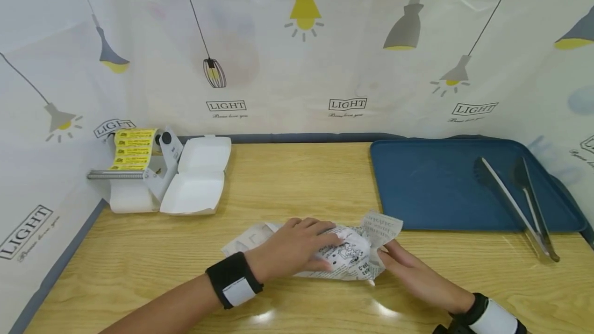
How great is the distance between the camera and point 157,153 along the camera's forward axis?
20.79 inches

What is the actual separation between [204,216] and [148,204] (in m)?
0.12

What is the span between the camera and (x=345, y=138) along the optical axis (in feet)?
2.16

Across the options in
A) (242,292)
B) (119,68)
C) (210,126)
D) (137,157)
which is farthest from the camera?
(210,126)

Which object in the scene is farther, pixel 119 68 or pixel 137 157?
pixel 137 157

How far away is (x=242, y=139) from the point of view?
65.4 cm

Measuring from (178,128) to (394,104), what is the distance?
54.3 cm

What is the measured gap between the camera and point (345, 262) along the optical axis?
0.39 m

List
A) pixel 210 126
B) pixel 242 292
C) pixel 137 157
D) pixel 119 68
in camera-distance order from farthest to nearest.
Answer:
pixel 210 126 > pixel 137 157 > pixel 119 68 > pixel 242 292

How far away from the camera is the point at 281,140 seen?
661 millimetres

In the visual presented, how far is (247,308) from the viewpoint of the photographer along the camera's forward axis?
39.3cm

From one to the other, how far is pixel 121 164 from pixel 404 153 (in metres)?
0.65

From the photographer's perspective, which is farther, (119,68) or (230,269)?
(119,68)

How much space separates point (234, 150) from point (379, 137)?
1.317 ft

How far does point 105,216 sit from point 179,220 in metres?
0.17

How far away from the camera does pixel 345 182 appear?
1.821ft

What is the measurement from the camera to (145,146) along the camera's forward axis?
1.651 ft

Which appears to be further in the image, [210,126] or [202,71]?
[210,126]

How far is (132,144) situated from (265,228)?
0.35m

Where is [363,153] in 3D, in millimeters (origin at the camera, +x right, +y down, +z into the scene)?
(173, -39, 612)

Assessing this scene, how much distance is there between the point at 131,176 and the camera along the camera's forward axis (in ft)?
1.56

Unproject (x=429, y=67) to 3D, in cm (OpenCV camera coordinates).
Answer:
(26.6, -22.3, 47.3)

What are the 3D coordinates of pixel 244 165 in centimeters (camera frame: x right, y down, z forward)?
(-13.4, -0.5, 60.3)
